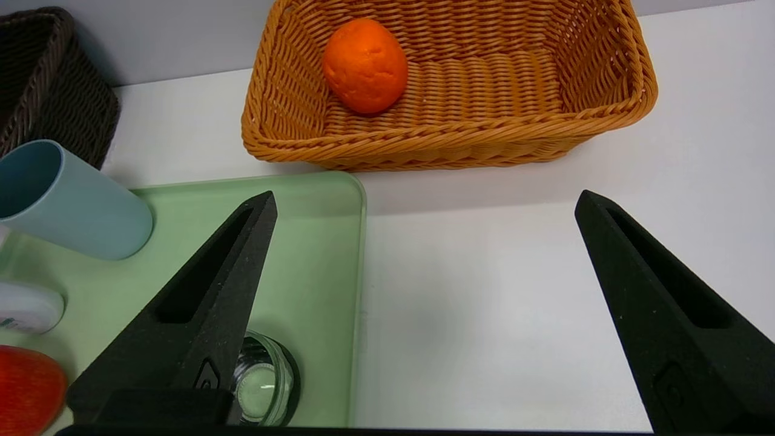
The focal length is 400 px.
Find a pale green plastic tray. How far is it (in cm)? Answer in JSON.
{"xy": [307, 295], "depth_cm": 32.9}
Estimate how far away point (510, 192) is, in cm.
34.3
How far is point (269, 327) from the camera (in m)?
0.321
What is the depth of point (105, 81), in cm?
45.1
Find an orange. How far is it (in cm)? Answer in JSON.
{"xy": [364, 58], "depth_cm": 31.9}
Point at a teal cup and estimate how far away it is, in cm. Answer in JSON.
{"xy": [65, 204], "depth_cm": 29.9}
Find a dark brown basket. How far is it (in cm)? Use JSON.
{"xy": [57, 97], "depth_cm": 37.4}
